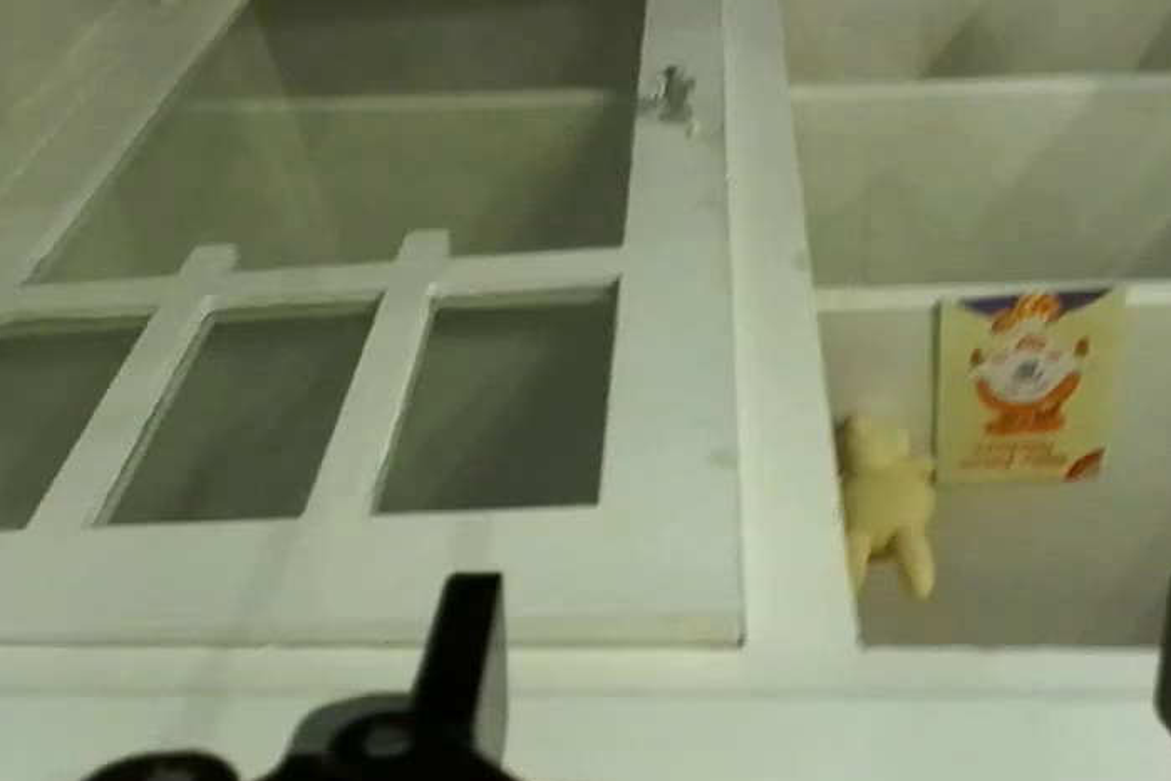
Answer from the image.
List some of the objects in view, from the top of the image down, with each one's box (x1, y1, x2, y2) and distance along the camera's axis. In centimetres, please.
yellow cartoon card: [935, 288, 1126, 483], 72.6 cm
yellow stuffed toy: [839, 414, 935, 600], 73.4 cm

